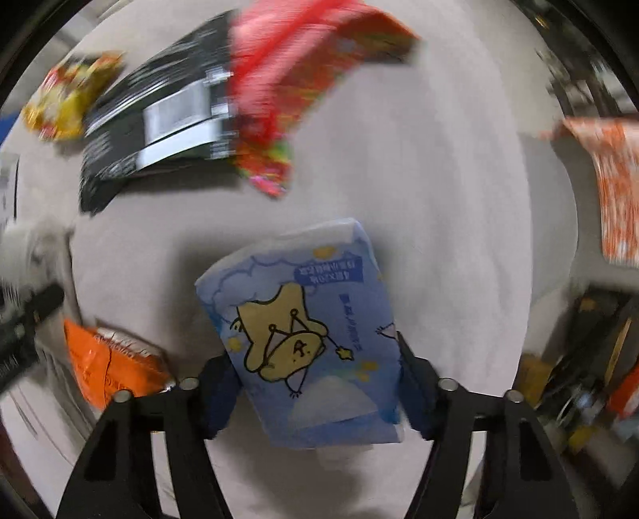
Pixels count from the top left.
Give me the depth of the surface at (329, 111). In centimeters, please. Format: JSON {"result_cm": 7.8}
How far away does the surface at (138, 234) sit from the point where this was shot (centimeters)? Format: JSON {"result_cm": 9.0}
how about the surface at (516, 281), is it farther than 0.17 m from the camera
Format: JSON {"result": false}
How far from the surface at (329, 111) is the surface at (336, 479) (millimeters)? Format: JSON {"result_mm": 199}
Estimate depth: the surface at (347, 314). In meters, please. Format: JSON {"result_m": 0.080}
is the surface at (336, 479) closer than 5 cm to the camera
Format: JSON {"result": false}
